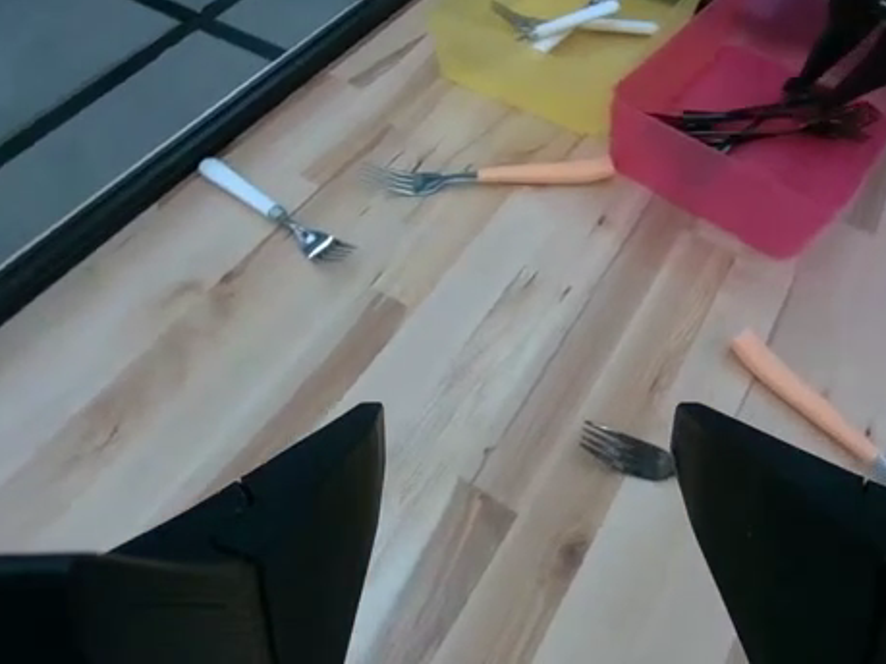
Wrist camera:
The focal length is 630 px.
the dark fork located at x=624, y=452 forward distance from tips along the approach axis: 0.238 meters
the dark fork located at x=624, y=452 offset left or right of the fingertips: 0.082 meters to the right
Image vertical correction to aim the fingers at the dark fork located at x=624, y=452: down
